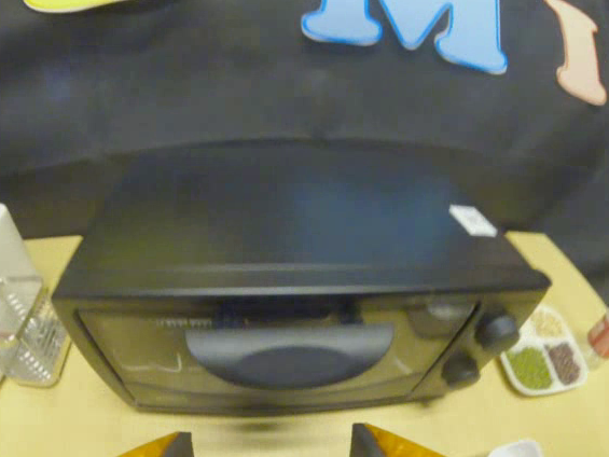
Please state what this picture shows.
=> The picture shows a black toaster oven on a pale yellow surface in front of a dark backdrop, with the tips of a gripper visible at the bottom.
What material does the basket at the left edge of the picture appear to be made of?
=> Metal wire or mesh
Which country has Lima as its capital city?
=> Lima is the capital city of Peru.
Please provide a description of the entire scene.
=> A black countertop oven with a glass door and a wide handle stands on a light yellowish surface. To its right is a white divided dish holding contents of several colours, and to its left is a silvery basket. Behind it hangs a dark backdrop bearing colourful letter shapes, while two gripper tips with orange parts appear at the bottom edge.
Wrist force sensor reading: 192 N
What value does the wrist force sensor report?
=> The wrist force sensor reports 192 N.
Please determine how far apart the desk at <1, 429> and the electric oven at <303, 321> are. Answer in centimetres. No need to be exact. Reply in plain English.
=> The desk at <1, 429> and the electric oven at <303, 321> sit about 37cm from each other.
